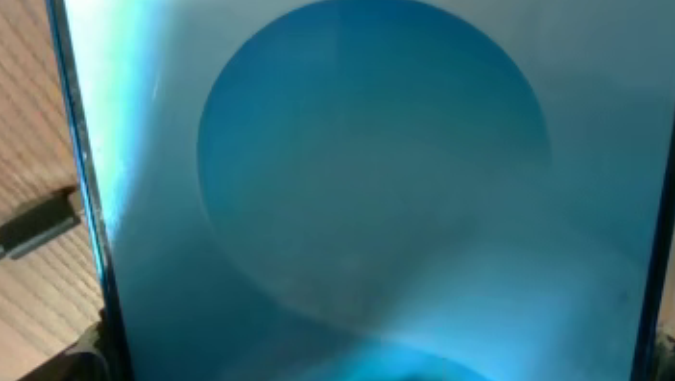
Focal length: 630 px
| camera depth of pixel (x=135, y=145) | 81mm |
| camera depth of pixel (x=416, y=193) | 80mm |
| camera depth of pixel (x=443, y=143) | 77mm |
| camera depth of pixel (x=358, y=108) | 76mm |
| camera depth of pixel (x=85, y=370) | 91mm |
